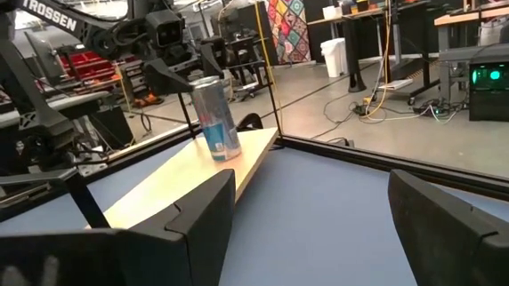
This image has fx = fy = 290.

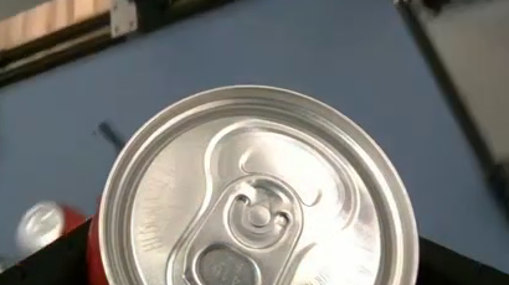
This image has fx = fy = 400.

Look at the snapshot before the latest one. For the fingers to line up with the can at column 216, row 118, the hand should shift 12.3 centimeters to the left.
